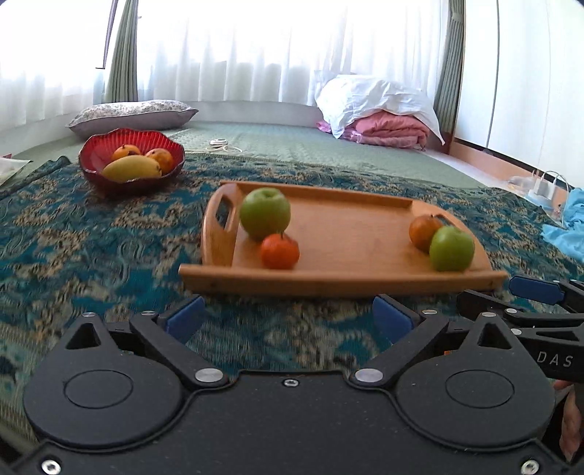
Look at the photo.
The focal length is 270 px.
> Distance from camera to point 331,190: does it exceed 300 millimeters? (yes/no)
yes
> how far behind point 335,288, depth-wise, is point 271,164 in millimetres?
435
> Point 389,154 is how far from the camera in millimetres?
1156
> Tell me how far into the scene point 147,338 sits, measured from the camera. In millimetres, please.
74
